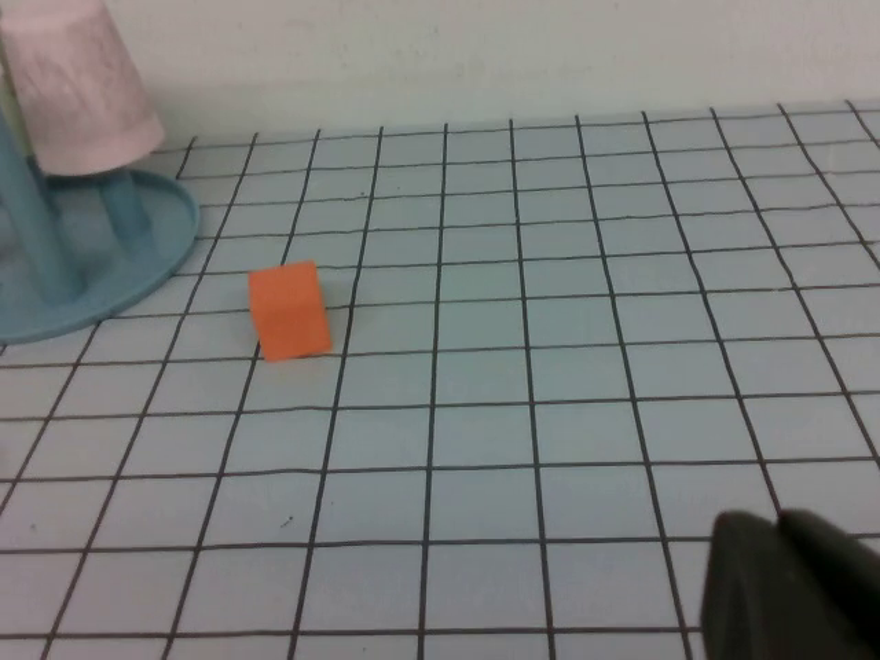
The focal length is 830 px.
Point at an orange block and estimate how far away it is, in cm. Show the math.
Pixel: (289, 315)
Endpoints: (279, 267), (297, 356)
Span in the image = sqrt((297 - 279)^2 + (356 - 267)^2) = 91 px
True span: about 4.8 cm
Distance from the camera = focal length * true span / span in the image = 830 * 4.8 / 91 = 43.8 cm
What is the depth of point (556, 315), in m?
0.452
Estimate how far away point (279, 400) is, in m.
0.417
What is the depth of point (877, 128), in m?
0.579
